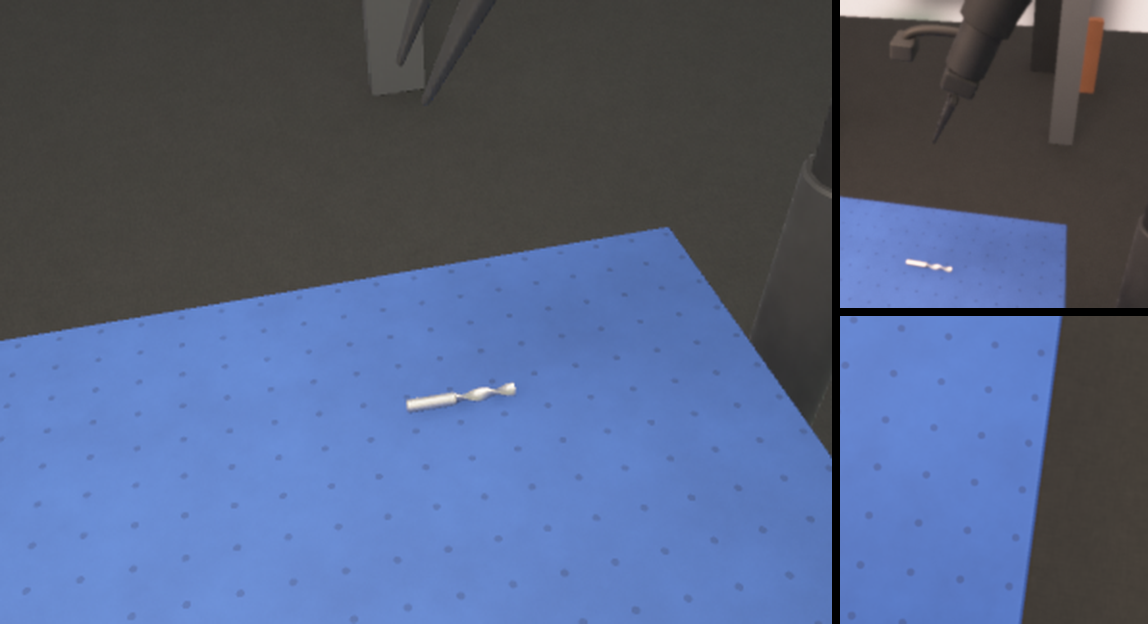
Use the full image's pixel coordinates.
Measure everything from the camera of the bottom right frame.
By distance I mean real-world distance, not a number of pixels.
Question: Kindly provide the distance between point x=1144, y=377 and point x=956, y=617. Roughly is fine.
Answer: Roughly 0.87 m

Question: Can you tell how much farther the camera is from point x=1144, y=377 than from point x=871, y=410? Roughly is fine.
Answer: Roughly 0.74 m

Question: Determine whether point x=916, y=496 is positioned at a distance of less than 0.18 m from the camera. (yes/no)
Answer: No

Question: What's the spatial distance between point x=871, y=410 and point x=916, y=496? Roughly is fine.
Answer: Roughly 0.06 m

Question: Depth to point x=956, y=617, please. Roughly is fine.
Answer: Roughly 0.32 m

